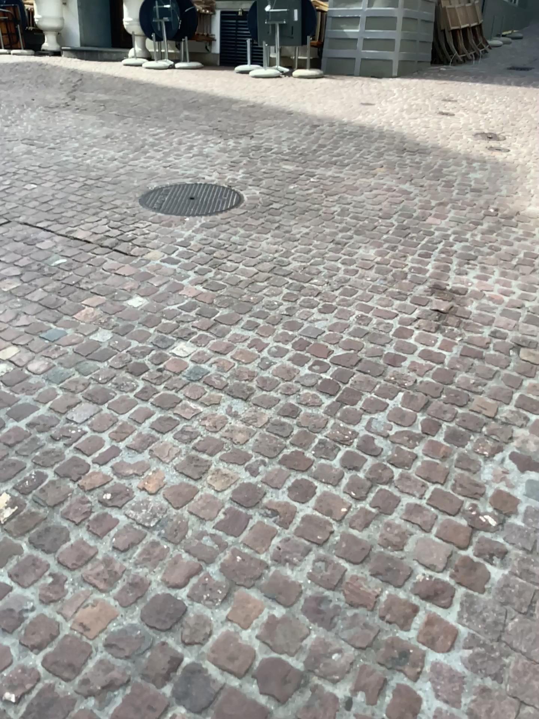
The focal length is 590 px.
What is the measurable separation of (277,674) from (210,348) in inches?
56.0

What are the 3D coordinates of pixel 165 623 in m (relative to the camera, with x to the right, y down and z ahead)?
(-0.26, 0.68, 1.48)

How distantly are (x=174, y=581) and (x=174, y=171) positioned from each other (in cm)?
371

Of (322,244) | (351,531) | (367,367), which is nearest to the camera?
(351,531)

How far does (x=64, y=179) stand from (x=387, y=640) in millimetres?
4089

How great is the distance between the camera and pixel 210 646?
1428mm

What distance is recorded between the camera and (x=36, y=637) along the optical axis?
56.6 inches

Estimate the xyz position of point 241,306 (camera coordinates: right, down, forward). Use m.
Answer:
(-0.13, -0.22, 2.85)

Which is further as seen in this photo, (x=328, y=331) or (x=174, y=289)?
(x=174, y=289)

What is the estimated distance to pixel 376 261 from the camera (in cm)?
332

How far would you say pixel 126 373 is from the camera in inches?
93.6

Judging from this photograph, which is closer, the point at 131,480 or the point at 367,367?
the point at 131,480

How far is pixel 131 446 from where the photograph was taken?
2020mm

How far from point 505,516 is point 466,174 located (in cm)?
368

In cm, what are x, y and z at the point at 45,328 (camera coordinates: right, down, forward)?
(-101, -10, 267)

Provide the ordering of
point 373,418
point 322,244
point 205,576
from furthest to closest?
point 322,244 > point 373,418 > point 205,576

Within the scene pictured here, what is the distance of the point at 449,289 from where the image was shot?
3045 mm

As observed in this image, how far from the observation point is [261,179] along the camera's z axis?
4520 millimetres

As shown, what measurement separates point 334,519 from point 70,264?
86.3 inches

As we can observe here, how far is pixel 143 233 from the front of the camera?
3594mm

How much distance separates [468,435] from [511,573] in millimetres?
567

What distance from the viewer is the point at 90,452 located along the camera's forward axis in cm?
199

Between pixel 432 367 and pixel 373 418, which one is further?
pixel 432 367
